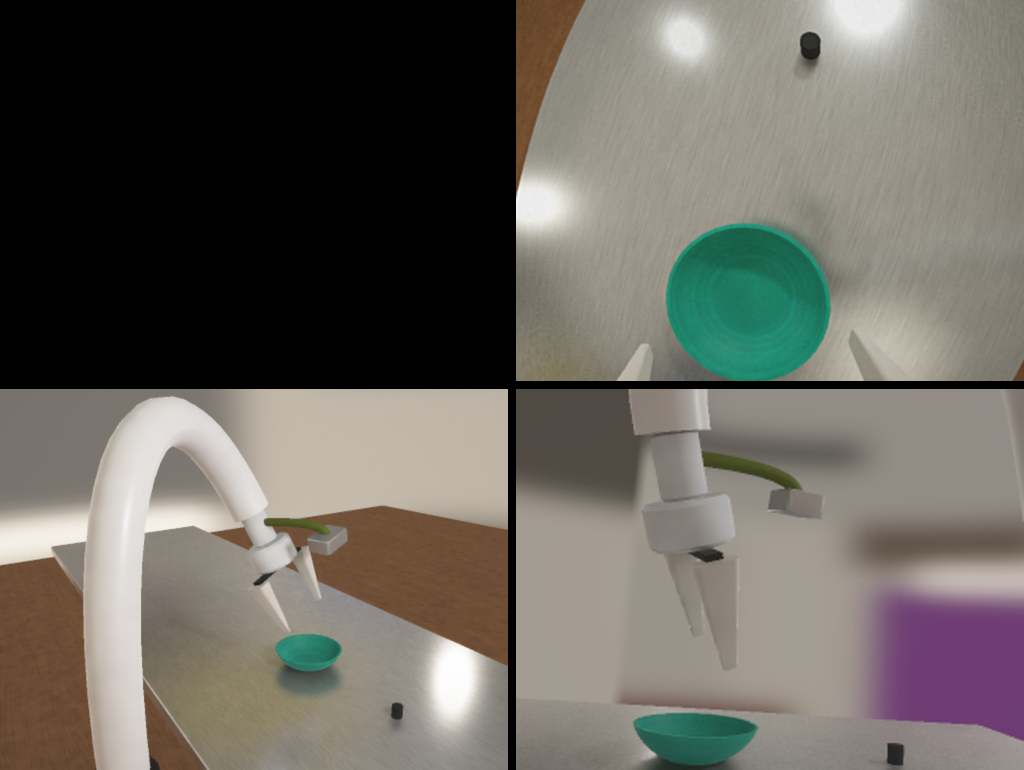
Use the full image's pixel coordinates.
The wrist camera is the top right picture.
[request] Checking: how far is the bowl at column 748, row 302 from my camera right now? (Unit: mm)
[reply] Roughly 244 mm.
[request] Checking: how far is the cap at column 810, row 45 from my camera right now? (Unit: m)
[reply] Roughly 0.23 m.
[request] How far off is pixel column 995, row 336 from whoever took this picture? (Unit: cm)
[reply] Roughly 22 cm.
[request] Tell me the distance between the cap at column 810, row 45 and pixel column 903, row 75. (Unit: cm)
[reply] Roughly 8 cm.
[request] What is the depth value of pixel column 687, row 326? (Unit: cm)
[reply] Roughly 23 cm.
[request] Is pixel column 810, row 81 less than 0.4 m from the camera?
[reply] Yep.
